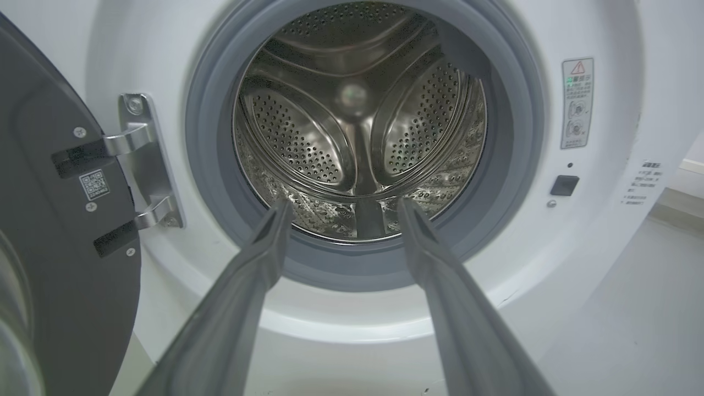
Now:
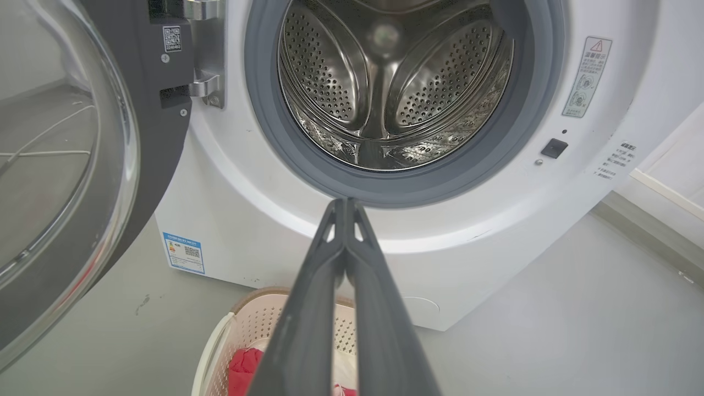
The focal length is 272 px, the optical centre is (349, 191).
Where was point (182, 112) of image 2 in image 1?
[129, 252]
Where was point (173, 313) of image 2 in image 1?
out of view
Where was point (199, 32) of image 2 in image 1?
[138, 160]
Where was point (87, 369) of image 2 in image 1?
out of view
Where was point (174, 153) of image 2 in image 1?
[131, 296]
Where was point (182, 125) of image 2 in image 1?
[132, 263]
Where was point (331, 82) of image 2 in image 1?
[311, 150]
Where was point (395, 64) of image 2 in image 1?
[369, 118]
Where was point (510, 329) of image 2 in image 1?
[575, 376]
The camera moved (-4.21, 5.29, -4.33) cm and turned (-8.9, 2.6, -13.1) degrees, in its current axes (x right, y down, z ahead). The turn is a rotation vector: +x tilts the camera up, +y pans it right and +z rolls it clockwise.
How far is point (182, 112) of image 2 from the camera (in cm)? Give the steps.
Match in image 1: (129, 252)
Lens distortion: small
Corrected for the turn = (129, 252) rotated by (8.9, -2.6, 13.1) degrees = (106, 157)
Shift in x = 106 - 182 = -76 px
Pixels from centre = 106 - 349 = -243 px
Depth = (focal length · move right - pixels from centre · move ahead) / shift = (272 · (-4.21) - (-243) · (-4.33)) / (-76) = (-1145.12 - 1052.19) / (-76) = -2197.31 / (-76) = 28.9 cm
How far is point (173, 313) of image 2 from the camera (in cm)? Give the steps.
Match in image 1: out of view, so can't triangulate
Depth ≈ 51.9 cm
